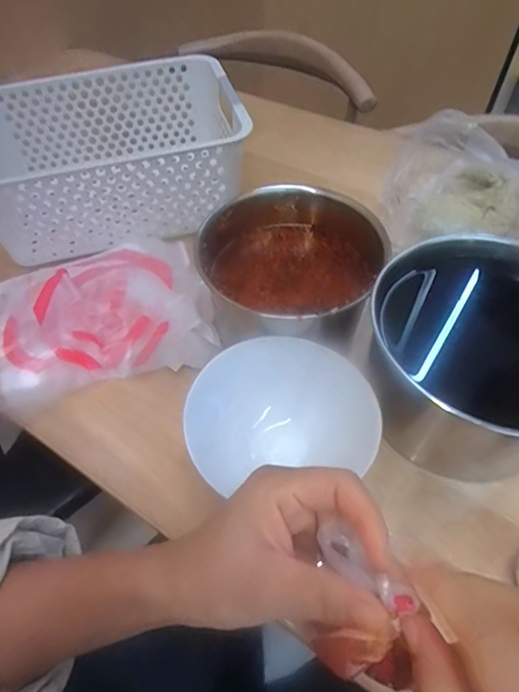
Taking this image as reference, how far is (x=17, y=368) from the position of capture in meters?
0.417

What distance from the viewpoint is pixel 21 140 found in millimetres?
555

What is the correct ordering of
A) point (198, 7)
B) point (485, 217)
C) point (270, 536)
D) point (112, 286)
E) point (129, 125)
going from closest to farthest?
point (270, 536) < point (112, 286) < point (485, 217) < point (129, 125) < point (198, 7)

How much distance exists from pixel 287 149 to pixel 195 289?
0.337 meters

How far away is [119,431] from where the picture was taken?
40.2cm

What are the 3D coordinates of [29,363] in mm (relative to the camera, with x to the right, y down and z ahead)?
(-214, 16, 421)

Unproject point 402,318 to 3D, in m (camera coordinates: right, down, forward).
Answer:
(0.116, -0.023, 0.383)

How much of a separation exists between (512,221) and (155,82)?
45.3cm

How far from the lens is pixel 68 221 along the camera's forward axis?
1.577 ft

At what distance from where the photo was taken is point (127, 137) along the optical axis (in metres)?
0.606

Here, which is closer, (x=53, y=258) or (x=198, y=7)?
(x=53, y=258)

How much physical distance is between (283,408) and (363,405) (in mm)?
64

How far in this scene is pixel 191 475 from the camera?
1.237ft

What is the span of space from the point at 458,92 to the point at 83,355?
115.2 centimetres

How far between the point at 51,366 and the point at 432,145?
50.4 cm

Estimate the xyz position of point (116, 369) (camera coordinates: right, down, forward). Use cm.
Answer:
(-13.3, 2.2, 42.5)

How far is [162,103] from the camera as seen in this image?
1.927 ft

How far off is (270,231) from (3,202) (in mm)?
261

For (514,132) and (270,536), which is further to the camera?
(514,132)

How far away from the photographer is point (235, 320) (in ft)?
1.405

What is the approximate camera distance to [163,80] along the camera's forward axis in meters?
0.567

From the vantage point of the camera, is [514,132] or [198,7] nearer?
[514,132]

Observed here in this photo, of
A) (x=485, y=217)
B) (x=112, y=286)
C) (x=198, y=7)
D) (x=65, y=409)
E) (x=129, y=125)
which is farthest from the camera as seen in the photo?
(x=198, y=7)
